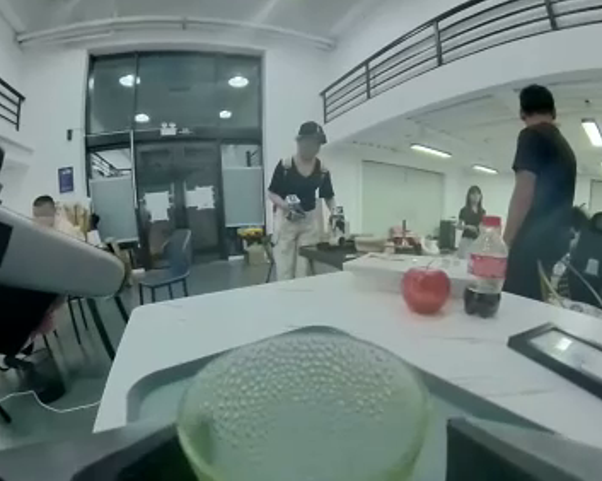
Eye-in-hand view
### The spot at pixel (144, 96) — depth?
4.78 m

### The spot at pixel (377, 89) — depth?
4.22 m

### The spot at pixel (340, 324) — depth?
0.36 m

### The spot at pixel (405, 207) — depth?
6.66 m

### The spot at pixel (328, 152) — depth?
6.01 m

### The spot at pixel (121, 249) — depth?
4.83 m

### Guess how far the spot at pixel (415, 183) is from the lens.
6.66 m

